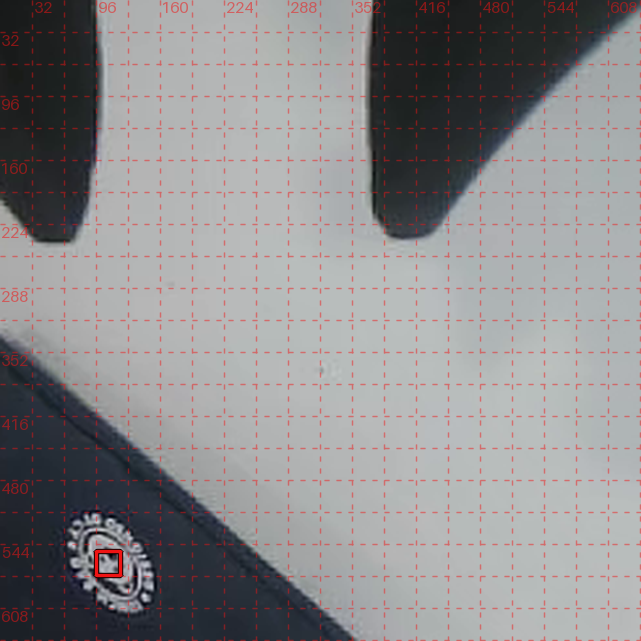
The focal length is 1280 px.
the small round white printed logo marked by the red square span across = 1.4 inches
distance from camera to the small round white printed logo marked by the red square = 15.0 inches
